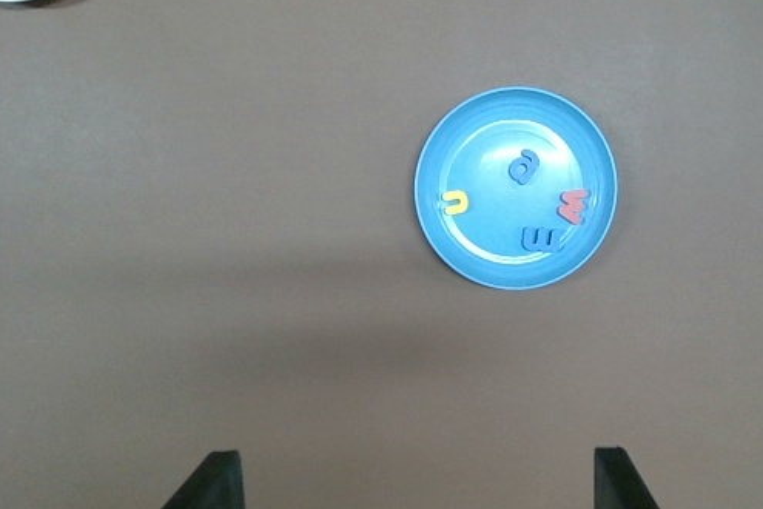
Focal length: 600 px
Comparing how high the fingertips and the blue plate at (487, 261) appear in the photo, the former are lower.
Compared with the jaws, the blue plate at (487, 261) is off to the right.
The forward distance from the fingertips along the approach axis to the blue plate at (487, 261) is 0.439m.
